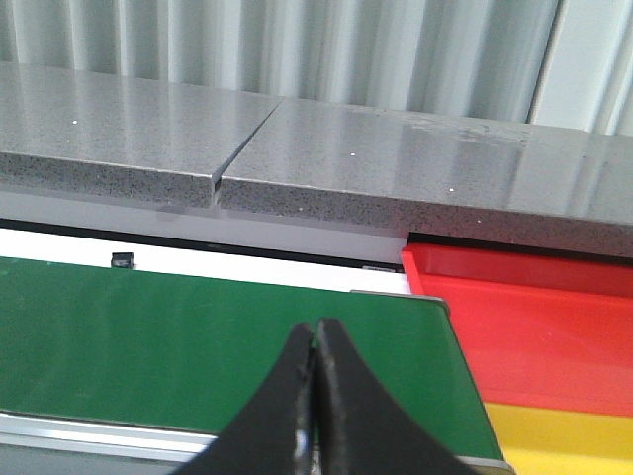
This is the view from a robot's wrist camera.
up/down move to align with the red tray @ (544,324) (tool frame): 19.4cm down.
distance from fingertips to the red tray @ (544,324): 44.5cm.
